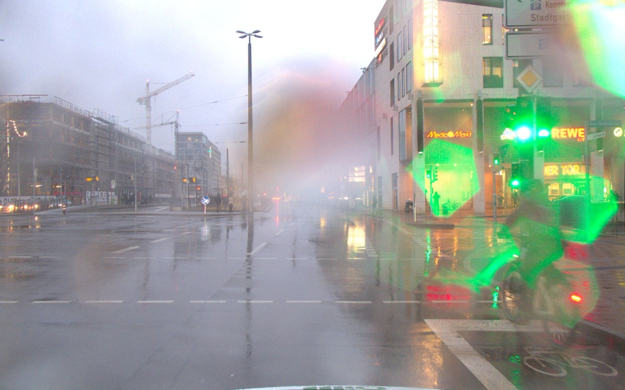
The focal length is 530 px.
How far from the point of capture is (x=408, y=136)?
48175 millimetres

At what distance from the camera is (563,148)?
34.0 ft

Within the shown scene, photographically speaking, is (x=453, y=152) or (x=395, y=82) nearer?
(x=453, y=152)

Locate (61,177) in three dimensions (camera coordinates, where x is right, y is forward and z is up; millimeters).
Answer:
(-28820, 59089, 1562)

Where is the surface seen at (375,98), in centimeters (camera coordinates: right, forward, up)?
(697, 6374, 1074)

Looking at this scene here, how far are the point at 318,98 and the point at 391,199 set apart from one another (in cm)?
1276

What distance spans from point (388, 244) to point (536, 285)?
50827mm

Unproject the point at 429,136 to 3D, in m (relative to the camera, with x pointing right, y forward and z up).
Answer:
(10.28, 48.22, 4.83)

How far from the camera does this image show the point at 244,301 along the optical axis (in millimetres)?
7426

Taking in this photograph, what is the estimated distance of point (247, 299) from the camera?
24.7 ft

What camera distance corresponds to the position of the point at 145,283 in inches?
346

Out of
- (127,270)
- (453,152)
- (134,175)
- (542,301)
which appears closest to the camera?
(542,301)

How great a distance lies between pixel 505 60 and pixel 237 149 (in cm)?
3039

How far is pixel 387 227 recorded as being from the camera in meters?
56.3

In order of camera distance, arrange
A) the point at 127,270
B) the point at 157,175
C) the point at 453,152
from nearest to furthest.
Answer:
the point at 127,270 → the point at 157,175 → the point at 453,152

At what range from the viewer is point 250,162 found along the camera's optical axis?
45.0m

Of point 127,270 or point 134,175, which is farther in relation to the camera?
point 134,175

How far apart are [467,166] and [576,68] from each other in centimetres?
4274

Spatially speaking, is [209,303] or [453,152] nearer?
[209,303]

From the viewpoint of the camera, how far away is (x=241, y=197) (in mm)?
43739

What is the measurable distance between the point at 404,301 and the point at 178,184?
3279cm

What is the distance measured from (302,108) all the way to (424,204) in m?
18.2

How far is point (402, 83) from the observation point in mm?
49293
